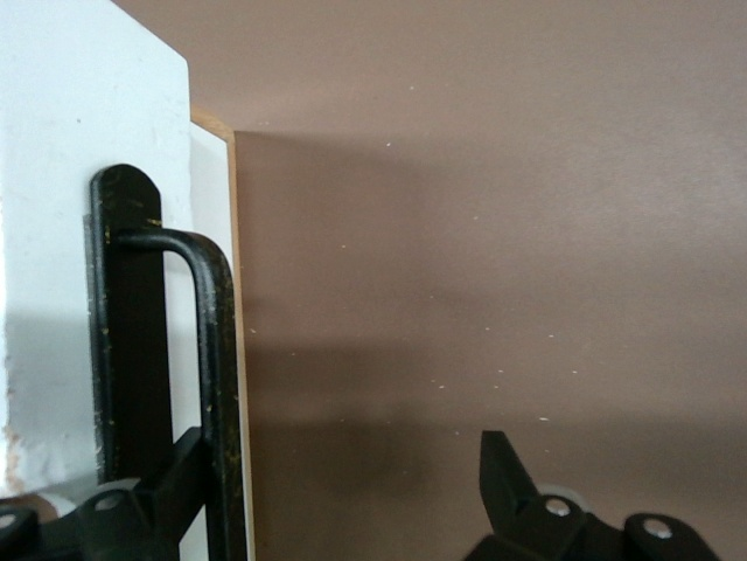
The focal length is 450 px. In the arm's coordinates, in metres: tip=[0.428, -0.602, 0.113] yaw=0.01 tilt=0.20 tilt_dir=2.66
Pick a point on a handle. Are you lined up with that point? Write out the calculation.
Handle: pixel (213, 352)
Spot straight below the gripper: (396, 385)
Error right in the picture ≈ -0.032 m
Error up in the picture ≈ 0.042 m
Picture right, in the arm's axes = (cos(yaw), sin(yaw)) = (cos(0.01), sin(0.01)) = (1.000, 0.010)
Picture up, in the arm's axes = (-sin(yaw), cos(yaw)) = (-0.010, 1.000)
Move = error right × picture right + error up × picture up = -0.032 × (1.000, 0.010) + 0.042 × (-0.010, 1.000) = (-0.032, 0.042) m
New position = tip + move = (0.428, -0.602) + (-0.032, 0.042) = (0.396, -0.560) m
Distance to move = √((-0.032)² + 0.042²) = 0.053 m
Lined up (within 0.02 m)? 0.053 ≥ 0.02, so no
